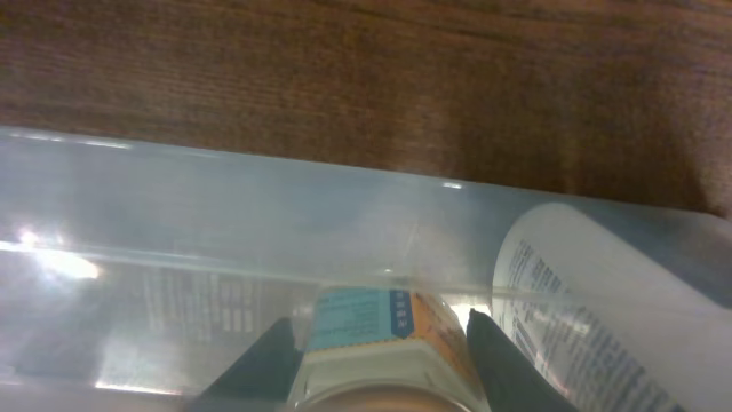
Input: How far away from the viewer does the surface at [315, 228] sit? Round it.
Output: I'd estimate 13 centimeters.
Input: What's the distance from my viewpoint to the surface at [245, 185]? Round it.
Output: The surface at [245, 185] sits about 12 centimeters away.
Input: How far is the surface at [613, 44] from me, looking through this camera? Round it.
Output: Around 11 centimeters.
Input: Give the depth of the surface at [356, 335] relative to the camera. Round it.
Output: Somewhere near 7 centimeters.
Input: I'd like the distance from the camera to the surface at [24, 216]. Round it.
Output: Roughly 13 centimeters.
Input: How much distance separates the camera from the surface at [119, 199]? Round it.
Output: I'd say 13 centimeters.
